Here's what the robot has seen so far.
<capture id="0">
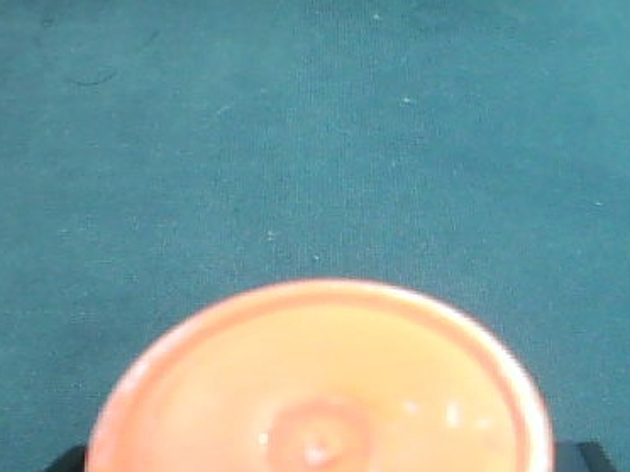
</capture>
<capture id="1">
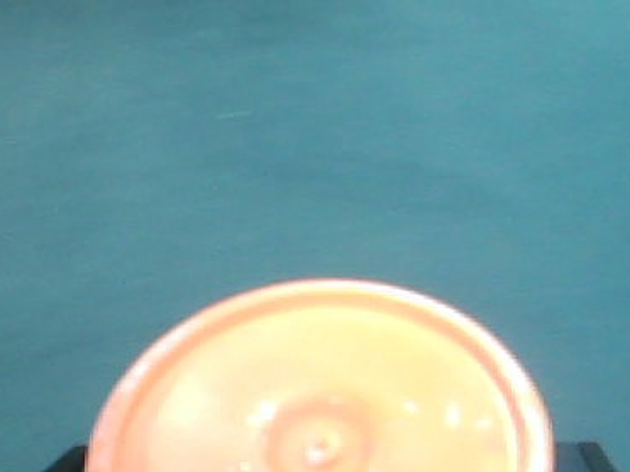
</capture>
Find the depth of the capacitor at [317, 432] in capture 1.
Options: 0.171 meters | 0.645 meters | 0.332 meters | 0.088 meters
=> 0.088 meters
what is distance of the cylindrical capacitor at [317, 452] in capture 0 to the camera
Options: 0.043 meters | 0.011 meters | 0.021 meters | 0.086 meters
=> 0.086 meters
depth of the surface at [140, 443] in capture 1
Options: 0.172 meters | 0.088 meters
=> 0.088 meters
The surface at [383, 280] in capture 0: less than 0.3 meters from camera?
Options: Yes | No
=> No
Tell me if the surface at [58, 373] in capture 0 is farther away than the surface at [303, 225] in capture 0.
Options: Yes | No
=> No
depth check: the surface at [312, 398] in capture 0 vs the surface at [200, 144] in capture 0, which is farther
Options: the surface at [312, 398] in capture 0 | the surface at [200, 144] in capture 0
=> the surface at [200, 144] in capture 0
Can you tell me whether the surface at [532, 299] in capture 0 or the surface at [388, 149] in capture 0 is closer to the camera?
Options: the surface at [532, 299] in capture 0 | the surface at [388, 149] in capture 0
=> the surface at [532, 299] in capture 0
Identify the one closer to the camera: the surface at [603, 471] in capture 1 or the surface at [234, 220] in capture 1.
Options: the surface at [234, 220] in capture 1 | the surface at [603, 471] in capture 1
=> the surface at [603, 471] in capture 1
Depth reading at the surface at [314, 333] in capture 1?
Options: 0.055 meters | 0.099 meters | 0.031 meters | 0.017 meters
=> 0.099 meters
